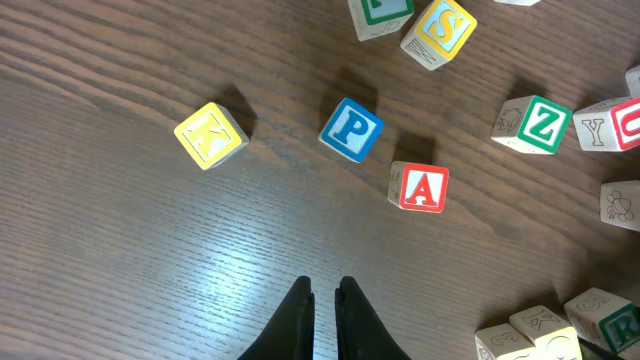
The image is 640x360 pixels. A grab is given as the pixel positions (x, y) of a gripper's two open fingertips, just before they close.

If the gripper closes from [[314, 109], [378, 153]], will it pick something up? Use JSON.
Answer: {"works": true}

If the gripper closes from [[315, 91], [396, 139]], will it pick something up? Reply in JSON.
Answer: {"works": true}

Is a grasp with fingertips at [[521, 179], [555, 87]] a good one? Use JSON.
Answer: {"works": true}

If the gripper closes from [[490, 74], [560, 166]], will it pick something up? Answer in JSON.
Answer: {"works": true}

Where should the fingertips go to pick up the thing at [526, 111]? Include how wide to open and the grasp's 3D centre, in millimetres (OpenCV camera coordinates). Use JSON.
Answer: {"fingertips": [[507, 172], [542, 84]], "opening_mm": 66, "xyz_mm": [144, -37, 229]}

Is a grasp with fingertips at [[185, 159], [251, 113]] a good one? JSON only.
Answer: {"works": true}

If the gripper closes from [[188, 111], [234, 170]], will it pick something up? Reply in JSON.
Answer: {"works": true}

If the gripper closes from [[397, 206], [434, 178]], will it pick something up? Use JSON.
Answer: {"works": false, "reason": "too_narrow"}

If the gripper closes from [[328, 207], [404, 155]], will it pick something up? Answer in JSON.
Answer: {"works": false, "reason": "finger_hits_object"}

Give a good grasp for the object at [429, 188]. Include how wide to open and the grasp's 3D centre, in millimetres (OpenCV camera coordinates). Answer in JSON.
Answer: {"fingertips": [[356, 182], [463, 186]], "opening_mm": 78, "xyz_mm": [62, 3, 228]}

